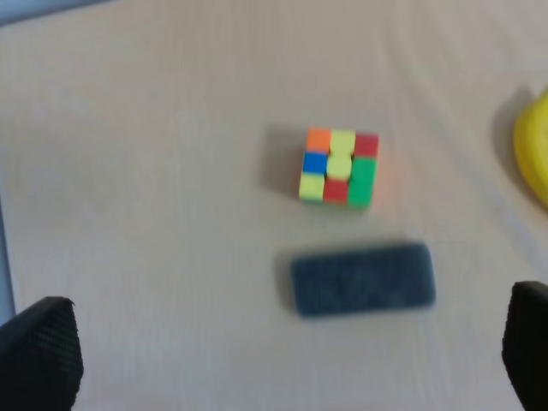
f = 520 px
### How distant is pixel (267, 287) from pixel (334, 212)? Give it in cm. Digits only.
8.7

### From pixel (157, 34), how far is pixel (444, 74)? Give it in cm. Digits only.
25.5

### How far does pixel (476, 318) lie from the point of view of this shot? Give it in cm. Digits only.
43.3

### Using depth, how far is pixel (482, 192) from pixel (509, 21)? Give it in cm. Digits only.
14.6

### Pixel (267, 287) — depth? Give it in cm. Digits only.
45.2

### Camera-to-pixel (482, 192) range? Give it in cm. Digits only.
43.9

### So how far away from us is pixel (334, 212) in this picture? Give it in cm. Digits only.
45.0

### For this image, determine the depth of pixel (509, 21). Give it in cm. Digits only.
44.5

